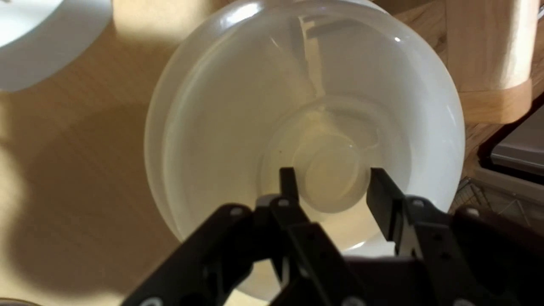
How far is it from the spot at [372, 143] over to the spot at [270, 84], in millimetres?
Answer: About 68 mm.
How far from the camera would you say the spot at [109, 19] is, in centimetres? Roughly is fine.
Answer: Approximately 25 cm.
